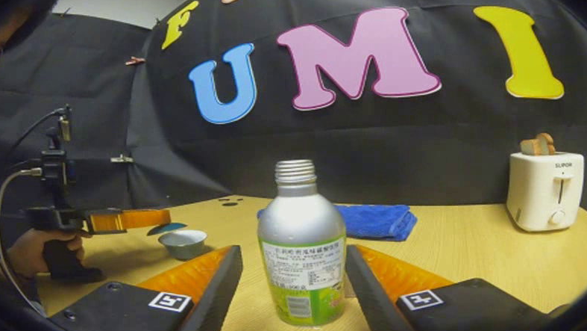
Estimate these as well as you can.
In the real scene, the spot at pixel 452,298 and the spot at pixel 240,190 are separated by 72.3 centimeters, point to point.
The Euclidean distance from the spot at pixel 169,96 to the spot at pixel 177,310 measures 101.5 centimeters.
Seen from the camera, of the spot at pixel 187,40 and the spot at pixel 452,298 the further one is the spot at pixel 187,40.
